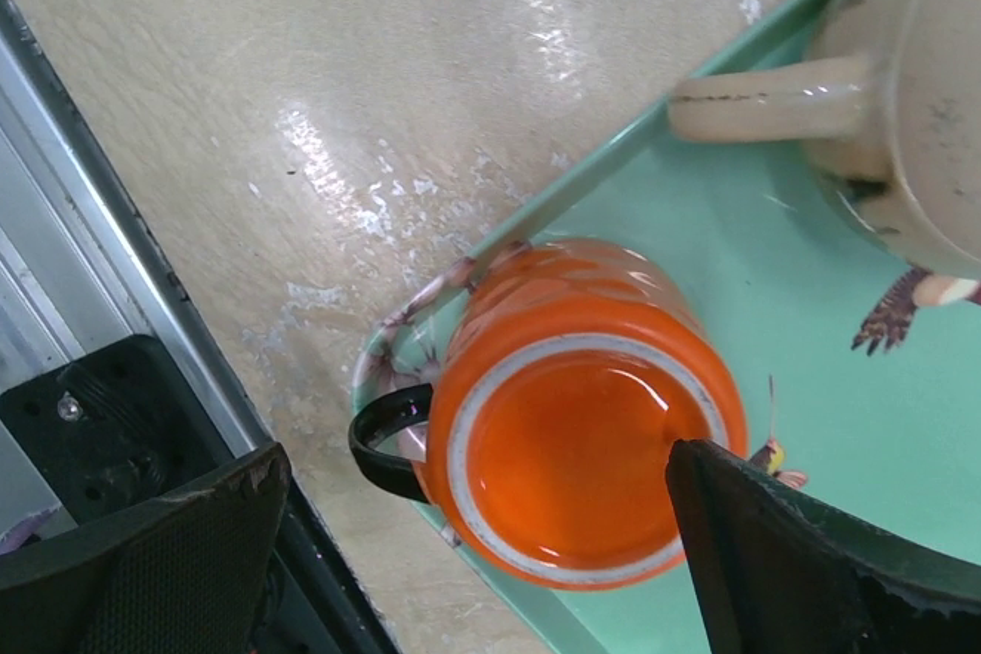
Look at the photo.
[request] Suppose the lens faces south horizontally: is the mug near (956, 101) more to the west or east of the image centre? Format: JSON
[reply] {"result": "west"}
[request] From which side should air be blown at the tray near (913, 385) to move it toward the photo's middle, right or left? Format: JSON
[reply] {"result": "right"}
[request] Scanning the image from right to left, would you reach the mug near (956, 101) after or before the gripper? Format: JSON
[reply] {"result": "before"}
